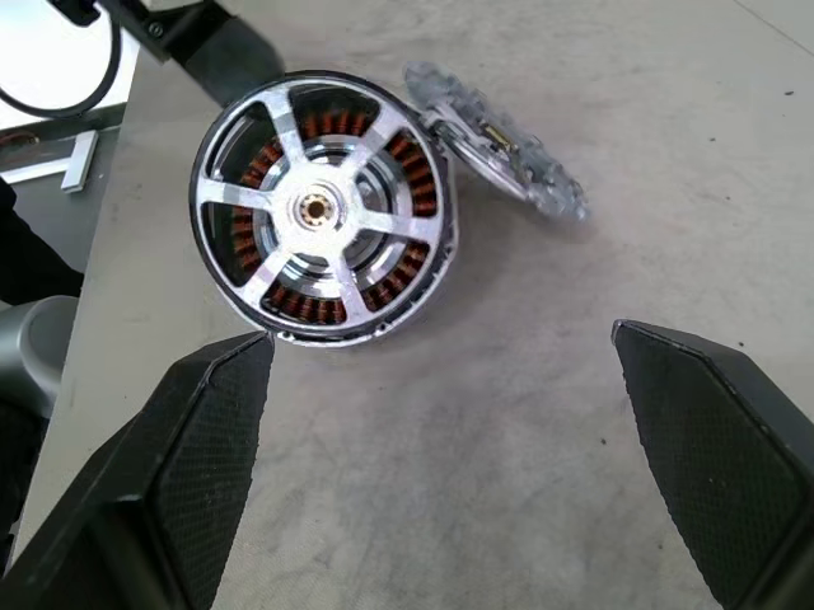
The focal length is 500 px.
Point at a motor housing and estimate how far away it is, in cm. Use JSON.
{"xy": [426, 262], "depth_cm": 15.5}
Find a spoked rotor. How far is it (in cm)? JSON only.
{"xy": [319, 210], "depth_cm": 15.6}
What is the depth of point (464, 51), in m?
0.280
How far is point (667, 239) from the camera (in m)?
0.194
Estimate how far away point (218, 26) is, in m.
0.181
